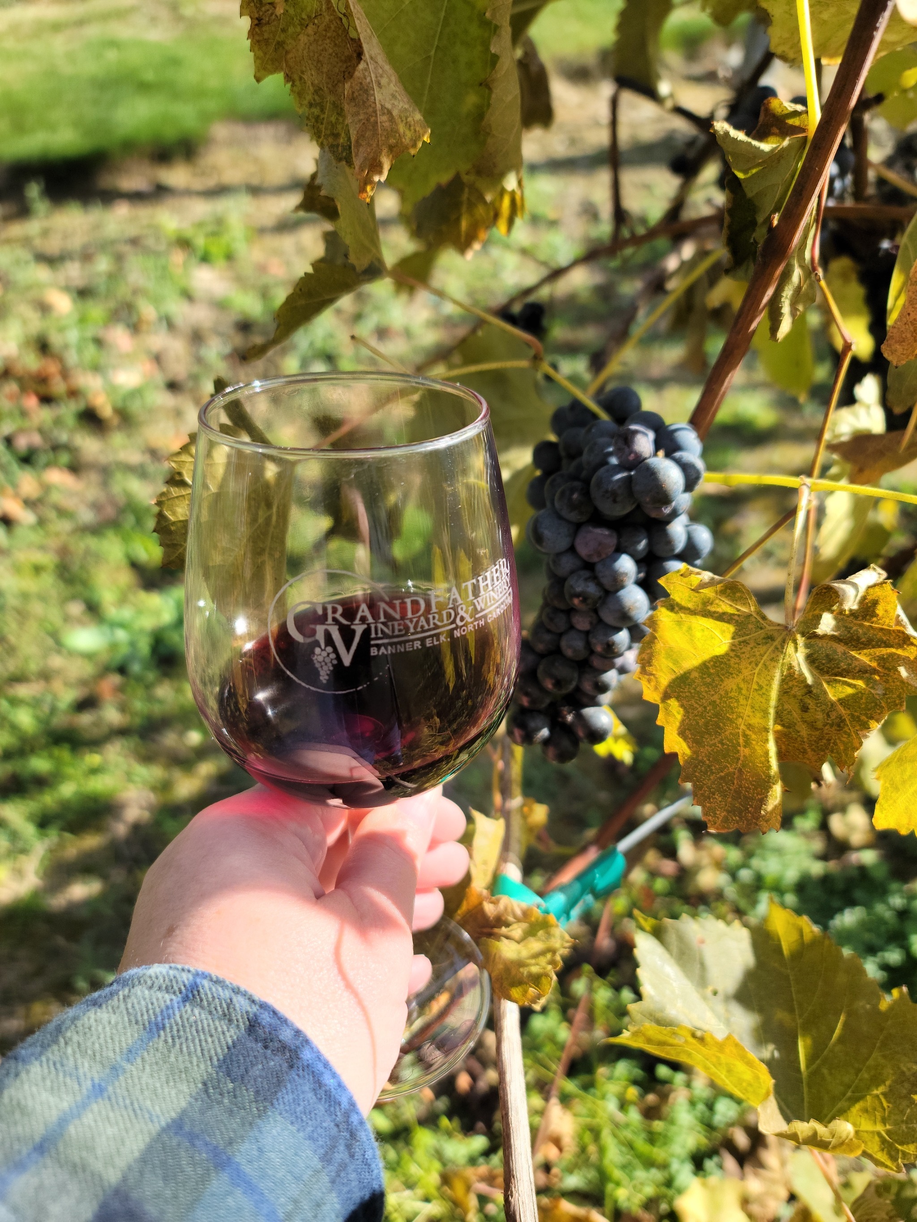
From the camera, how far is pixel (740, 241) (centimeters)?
39.9 centimeters

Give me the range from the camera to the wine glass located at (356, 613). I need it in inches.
15.6 inches

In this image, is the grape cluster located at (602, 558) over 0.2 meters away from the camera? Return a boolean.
true

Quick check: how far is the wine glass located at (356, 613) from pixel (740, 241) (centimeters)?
14.5 centimeters

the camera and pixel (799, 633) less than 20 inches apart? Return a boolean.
true

